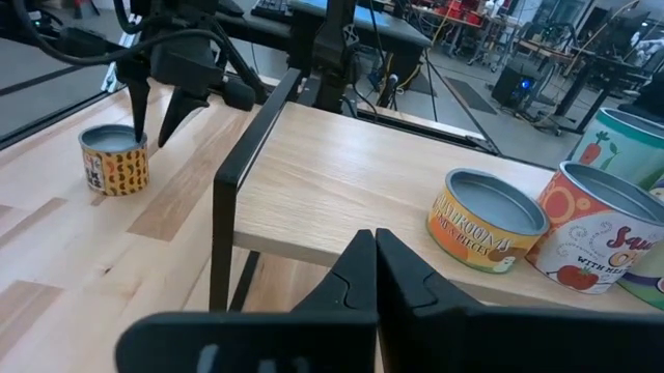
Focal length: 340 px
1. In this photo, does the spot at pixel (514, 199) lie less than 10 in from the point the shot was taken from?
yep
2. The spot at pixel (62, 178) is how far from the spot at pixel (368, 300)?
Just about 18.2 in.
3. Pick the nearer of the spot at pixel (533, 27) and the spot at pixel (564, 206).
It's the spot at pixel (564, 206).
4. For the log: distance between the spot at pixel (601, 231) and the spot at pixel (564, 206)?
~0.9 in
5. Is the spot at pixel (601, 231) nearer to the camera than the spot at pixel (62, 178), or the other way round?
It's the spot at pixel (601, 231).
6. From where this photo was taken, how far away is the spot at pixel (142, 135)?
About 15.0 in.
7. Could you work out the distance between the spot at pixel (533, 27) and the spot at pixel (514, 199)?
Roughly 200.9 in in a straight line.
